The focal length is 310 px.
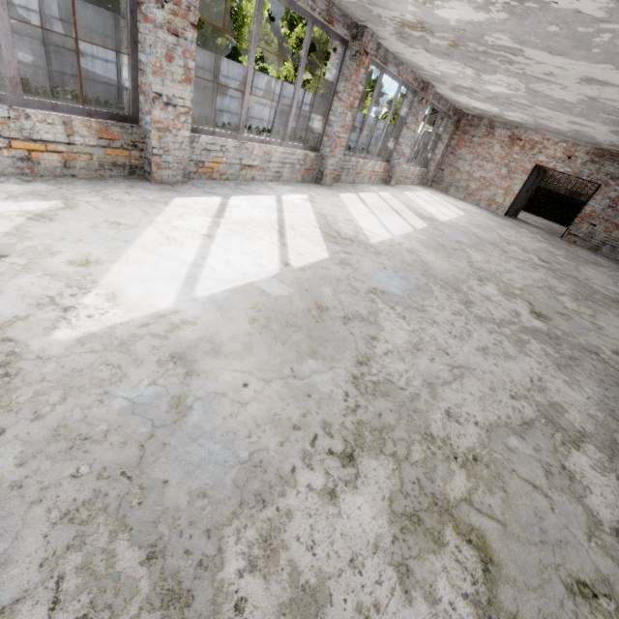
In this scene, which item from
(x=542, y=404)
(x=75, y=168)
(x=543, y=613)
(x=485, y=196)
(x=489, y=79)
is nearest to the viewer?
(x=543, y=613)

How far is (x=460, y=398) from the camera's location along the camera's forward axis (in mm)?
2502

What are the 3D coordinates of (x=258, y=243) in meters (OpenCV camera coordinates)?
(-0.64, -0.84, 3.91)

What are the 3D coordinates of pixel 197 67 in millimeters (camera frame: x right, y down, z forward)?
(-6604, -14323, 18297)

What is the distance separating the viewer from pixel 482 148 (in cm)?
1357

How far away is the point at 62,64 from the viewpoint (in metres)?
13.8

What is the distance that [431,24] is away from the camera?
5.12m

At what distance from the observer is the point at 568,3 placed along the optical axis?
3303mm

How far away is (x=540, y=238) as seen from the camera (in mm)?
11164

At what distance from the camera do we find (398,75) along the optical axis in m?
8.50

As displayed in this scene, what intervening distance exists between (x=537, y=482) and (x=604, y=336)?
403 centimetres

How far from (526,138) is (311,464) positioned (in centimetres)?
1608

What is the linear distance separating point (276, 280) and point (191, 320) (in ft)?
3.66

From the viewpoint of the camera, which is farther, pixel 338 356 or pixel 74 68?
pixel 74 68

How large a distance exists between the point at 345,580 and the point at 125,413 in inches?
51.8

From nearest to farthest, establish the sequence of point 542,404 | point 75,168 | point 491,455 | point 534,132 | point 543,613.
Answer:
point 543,613 → point 491,455 → point 542,404 → point 75,168 → point 534,132

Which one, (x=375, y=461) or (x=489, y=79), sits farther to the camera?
(x=489, y=79)

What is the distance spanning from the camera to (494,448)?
85.1 inches

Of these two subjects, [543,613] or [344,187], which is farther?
[344,187]

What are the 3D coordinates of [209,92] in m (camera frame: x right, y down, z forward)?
(-6.32, -13.71, 19.55)

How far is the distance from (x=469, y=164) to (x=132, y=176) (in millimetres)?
14414

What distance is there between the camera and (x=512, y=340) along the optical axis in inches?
143

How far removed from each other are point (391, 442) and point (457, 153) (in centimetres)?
1585
